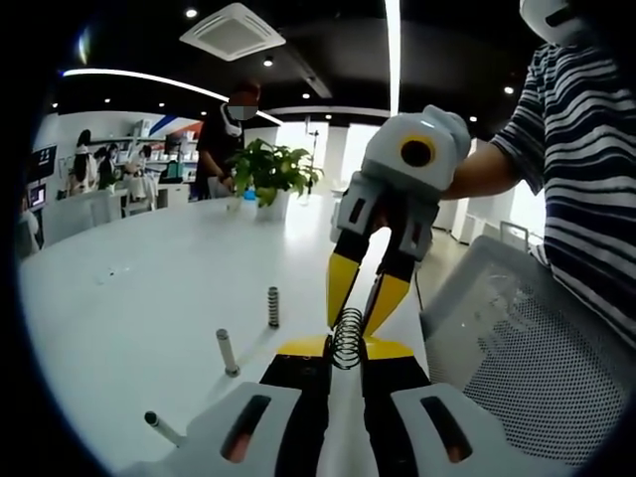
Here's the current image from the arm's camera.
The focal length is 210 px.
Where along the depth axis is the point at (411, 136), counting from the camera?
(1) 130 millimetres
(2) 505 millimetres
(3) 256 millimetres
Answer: (1)
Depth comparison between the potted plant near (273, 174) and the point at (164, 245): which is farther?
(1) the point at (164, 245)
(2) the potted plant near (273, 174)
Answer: (2)
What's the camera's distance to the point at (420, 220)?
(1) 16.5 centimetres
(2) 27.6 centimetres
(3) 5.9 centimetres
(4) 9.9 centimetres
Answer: (1)
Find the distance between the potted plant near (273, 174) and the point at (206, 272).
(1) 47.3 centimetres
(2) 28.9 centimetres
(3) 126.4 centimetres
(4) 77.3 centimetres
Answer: (1)
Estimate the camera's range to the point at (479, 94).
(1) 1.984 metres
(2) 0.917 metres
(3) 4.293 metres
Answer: (1)
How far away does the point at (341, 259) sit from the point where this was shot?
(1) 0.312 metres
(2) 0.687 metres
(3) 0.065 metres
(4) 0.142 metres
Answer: (4)
